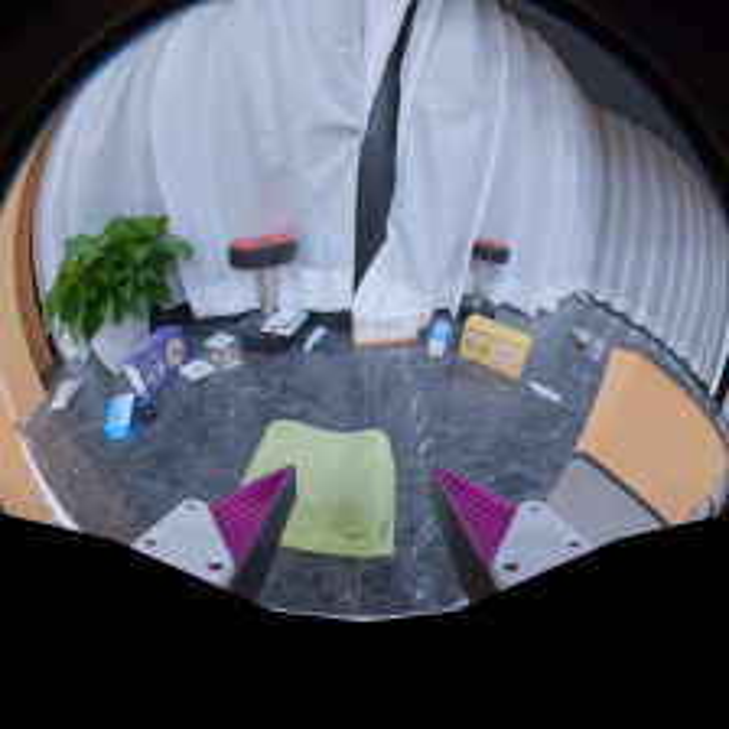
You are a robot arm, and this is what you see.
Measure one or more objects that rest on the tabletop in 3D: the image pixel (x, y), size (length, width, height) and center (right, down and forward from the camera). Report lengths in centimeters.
green towel: [343, 480], [20.4, 18.9, 4.3], [-6.3, 16.8, 36.3] cm

